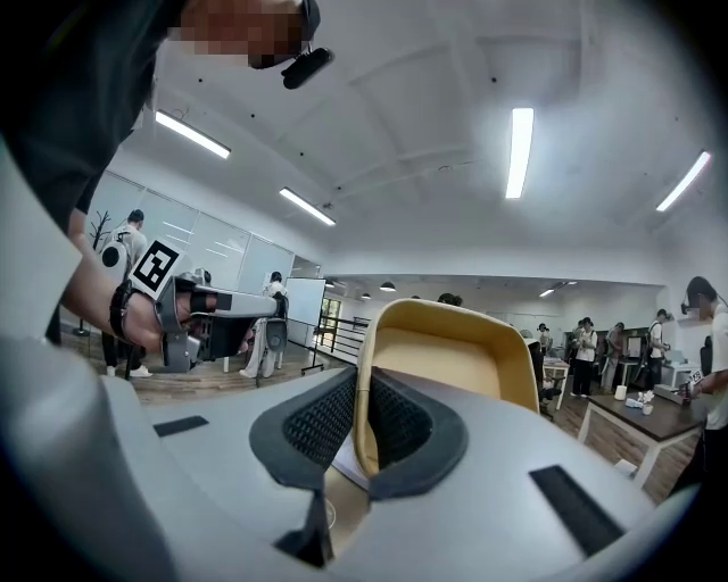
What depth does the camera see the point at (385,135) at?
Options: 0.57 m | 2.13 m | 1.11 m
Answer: 2.13 m
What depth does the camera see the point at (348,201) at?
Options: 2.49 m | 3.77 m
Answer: 3.77 m
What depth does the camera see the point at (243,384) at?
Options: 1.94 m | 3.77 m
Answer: 1.94 m
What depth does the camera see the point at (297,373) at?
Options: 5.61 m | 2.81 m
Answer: 2.81 m
